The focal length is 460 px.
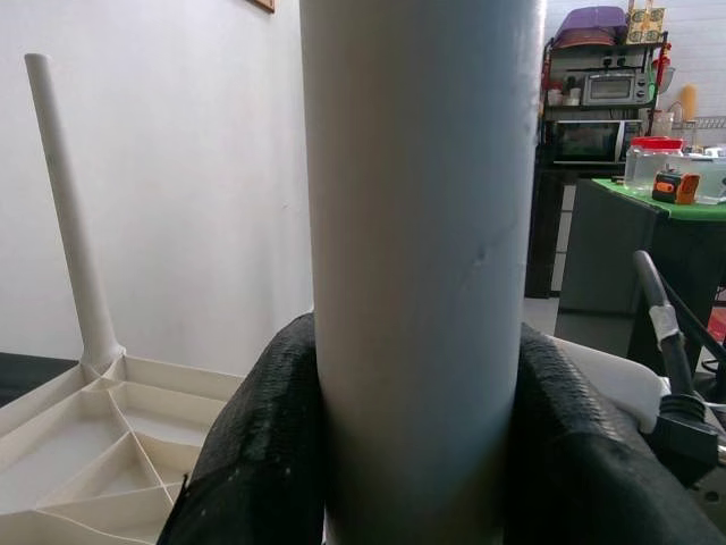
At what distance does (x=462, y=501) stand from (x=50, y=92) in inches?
19.27

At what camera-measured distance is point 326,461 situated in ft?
0.234

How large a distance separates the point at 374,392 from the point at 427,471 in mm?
13

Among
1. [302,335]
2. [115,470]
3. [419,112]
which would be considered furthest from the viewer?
[115,470]

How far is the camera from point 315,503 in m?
0.064

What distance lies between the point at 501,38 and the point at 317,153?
26mm

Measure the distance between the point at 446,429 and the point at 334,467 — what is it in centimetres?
1.9

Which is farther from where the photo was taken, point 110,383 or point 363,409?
point 110,383

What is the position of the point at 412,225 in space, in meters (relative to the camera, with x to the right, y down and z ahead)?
(0.006, -0.006, 0.056)

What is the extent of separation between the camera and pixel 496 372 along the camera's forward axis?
0.063 metres

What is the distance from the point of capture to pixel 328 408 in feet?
0.226

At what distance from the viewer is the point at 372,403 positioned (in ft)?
0.206

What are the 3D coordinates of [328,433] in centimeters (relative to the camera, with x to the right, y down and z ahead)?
(-0.6, 2.4, 7.0)

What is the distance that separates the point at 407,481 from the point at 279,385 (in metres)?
0.022

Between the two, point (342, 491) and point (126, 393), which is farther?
point (126, 393)

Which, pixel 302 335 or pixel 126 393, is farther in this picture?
pixel 126 393

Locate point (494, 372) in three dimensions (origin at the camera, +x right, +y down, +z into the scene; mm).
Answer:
(17, 14, 62)

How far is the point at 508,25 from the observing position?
5.4 cm

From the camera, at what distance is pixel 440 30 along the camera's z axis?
0.052 metres

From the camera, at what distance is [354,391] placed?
64 mm

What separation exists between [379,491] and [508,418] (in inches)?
0.84

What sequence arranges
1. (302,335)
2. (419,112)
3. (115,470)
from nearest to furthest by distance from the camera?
(419,112) → (302,335) → (115,470)

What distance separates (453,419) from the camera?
2.43 inches
